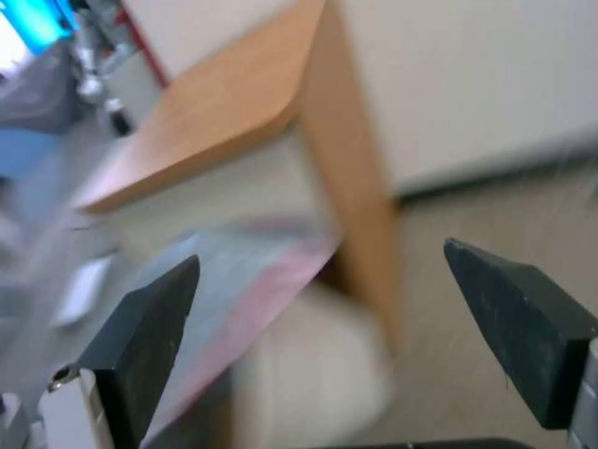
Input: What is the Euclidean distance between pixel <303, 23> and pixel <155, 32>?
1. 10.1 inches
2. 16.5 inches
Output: 2
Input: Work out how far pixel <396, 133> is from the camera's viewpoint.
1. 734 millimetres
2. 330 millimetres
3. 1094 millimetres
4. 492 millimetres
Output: 1
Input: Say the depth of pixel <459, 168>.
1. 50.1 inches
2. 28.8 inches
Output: 2
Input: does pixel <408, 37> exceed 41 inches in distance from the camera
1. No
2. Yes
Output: 1
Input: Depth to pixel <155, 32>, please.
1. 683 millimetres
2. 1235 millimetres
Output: 1
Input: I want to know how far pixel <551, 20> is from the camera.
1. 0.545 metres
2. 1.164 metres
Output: 1
